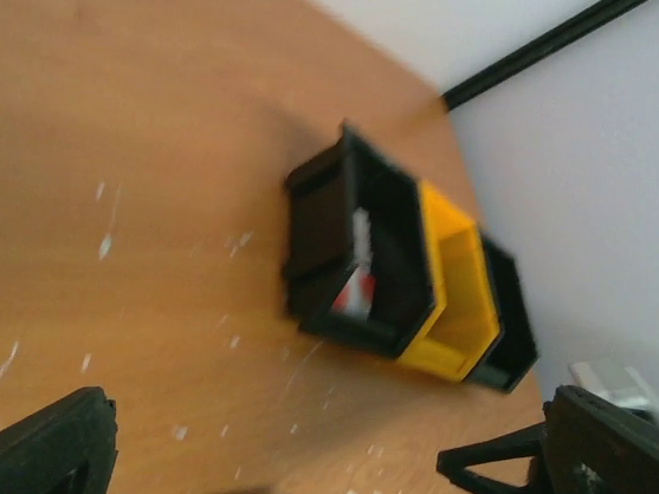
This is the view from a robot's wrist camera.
> please estimate depth for the surface at column 205, row 156
Answer in inches. Number only.
14.8
> please estimate depth for the surface at column 574, row 467
Answer in inches. Number only.
3.4
> please estimate depth for the surface at column 89, row 25
Answer in inches. Number only.
13.1
> please estimate depth for the surface at column 444, row 403
Answer in inches. Number only.
20.5
> please estimate depth for the surface at column 353, row 161
Answer in inches. Number only.
15.3
> please estimate depth for the surface at column 399, row 97
Answer in inches. Number only.
29.4
> How far away does the surface at column 59, row 415 sit from the point where this was shot, in inches? Number only.
3.1
